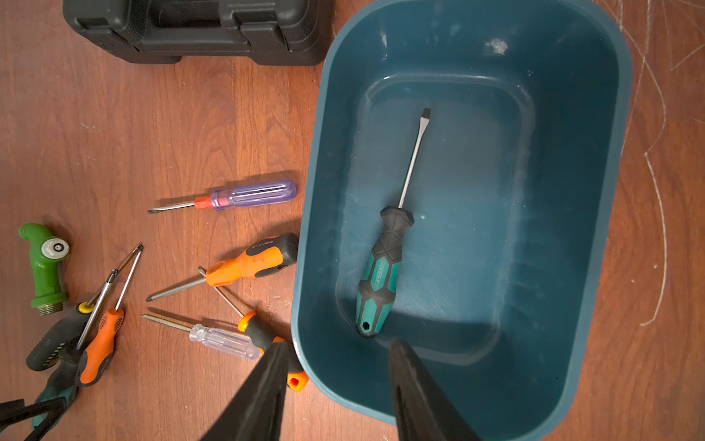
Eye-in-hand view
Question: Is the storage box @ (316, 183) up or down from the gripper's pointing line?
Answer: It's up.

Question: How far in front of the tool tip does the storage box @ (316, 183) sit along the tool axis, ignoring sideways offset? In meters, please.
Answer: Around 0.095 m to go.

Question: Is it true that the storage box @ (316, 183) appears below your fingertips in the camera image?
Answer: No.

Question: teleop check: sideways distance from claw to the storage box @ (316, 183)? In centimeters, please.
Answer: Looks like 1.9 cm to the left.

